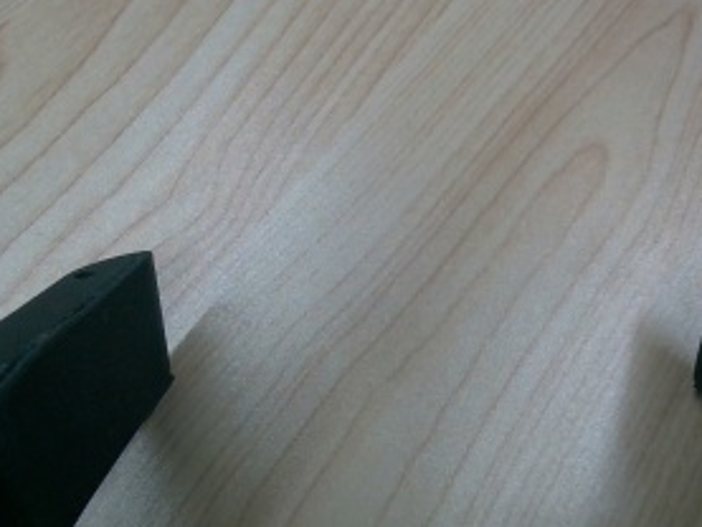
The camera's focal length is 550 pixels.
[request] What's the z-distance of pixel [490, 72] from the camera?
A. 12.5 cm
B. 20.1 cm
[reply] A.
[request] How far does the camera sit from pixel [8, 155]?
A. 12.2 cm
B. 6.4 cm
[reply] A.
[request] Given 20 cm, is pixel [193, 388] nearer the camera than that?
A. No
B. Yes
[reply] B.
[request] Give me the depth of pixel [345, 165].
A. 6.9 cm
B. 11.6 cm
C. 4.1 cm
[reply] B.
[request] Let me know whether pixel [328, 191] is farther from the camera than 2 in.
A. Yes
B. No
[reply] A.
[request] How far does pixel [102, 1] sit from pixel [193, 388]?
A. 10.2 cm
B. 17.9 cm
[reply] A.
